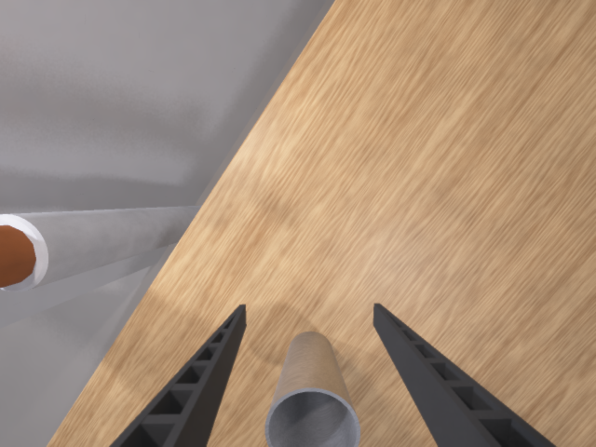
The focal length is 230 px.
Prompt: What left-right and up-down translation of the end effector aligns it with the cup @ column 311, row 409, leaving depth alone (millimeters)?
Response: Right 7 millimetres; down 145 millimetres

Prompt: vertical offset of pixel column 336, row 425 from the tool axis in the gripper frame (millimeters)?
Response: Down 137 millimetres

Prompt: fingertips to pixel column 137, row 335, full move in tool frame pls
Use millimeters.
Response: Left 203 millimetres; down 103 millimetres; forward 137 millimetres

Prompt: Relative to the gripper, is pixel column 336, row 425 on the left? Reply YES or NO.
Response: NO

